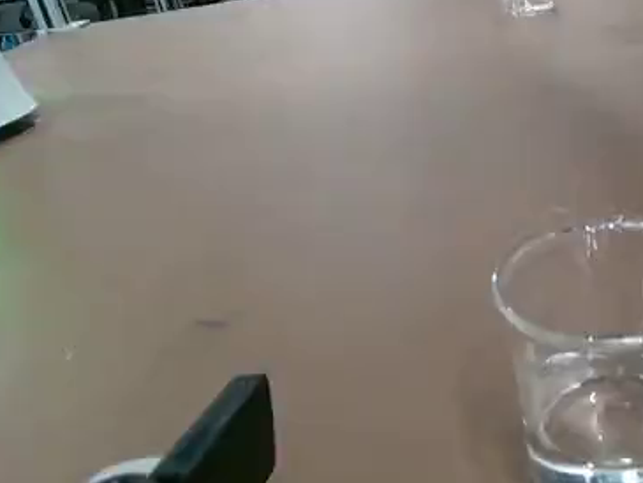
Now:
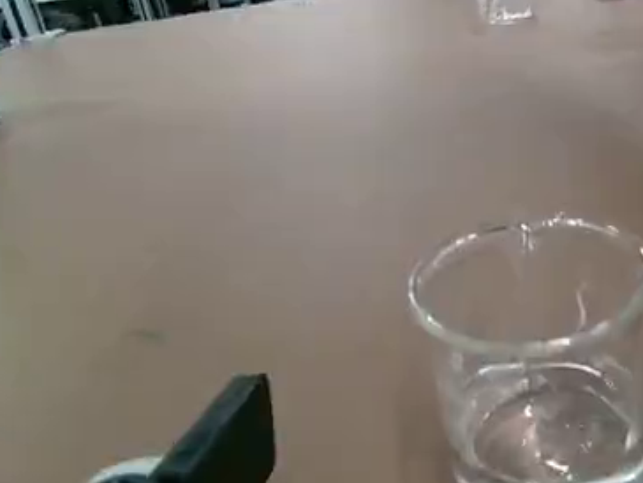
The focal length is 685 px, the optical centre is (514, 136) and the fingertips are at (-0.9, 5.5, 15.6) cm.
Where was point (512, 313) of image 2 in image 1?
[581, 308]
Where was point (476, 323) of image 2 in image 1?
[550, 317]
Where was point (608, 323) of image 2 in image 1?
out of view
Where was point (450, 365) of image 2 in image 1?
[525, 354]
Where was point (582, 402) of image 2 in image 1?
[641, 391]
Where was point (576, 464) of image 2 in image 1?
[640, 447]
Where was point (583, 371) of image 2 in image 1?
out of view
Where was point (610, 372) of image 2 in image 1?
out of view
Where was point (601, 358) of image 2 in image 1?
out of view
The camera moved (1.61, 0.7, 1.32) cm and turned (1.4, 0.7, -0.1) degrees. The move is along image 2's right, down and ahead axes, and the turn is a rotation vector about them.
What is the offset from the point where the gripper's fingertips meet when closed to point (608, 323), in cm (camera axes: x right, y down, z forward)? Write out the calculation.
In image 1: out of view, so can't triangulate
Depth: about 19.9 cm
Right of the camera = (x - centre x) * depth / focal length = (608 - 514) * 19.9 / 685 = 2.7 cm
Down from the camera = (y - centre y) * depth / focal length = (323 - 136) * 19.9 / 685 = 5.4 cm
From the fingertips = (right, down, depth) - fingertips = (2.7, 5.4, 19.9) - (-0.9, 5.5, 15.6) = (3.6, -0.1, 4.3) cm
Is that point where the fingertips would close? no
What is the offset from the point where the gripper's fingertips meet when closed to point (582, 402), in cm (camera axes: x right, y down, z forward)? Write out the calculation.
In image 1: (641, 391)
Lens distortion: small
Corrected for the turn = (641, 391) rotated by (-1.4, -0.7, 0.1) degrees = (633, 410)
Parallax in x = 633 - 582 = 51 px
Pixels from centre = 633 - 514 = 119 px
Depth = (focal length * move right - pixels from centre * move ahead) / parallax = (685 * 1.61 - 119 * 1.32) / 51 = (1102.85 - 157.08) / 51 = 945.77 / 51 = 18.5 cm
Right of the camera = (x - centre x) * depth / focal length = (582 - 514) * 18.5 / 685 = 1.8 cm
Down from the camera = (y - centre y) * depth / focal length = (402 - 136) * 18.5 / 685 = 7.2 cm
From the fingertips = (right, down, depth) - fingertips = (1.8, 7.2, 18.5) - (-0.9, 5.5, 15.6) = (2.7, 1.7, 2.9) cm
Is that point where the fingertips would close? no
